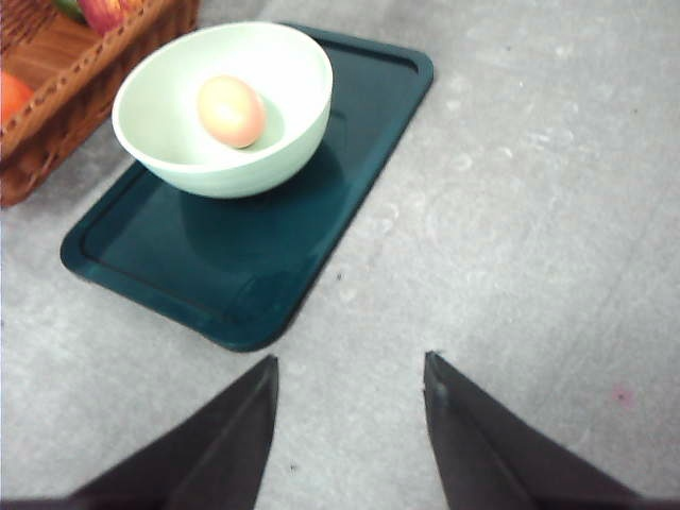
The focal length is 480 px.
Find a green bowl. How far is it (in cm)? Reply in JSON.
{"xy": [239, 174], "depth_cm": 26.8}
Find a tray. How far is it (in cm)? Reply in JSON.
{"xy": [245, 267], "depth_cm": 29.1}
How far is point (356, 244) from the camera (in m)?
0.298
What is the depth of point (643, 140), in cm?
32.0
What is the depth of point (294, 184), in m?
0.324
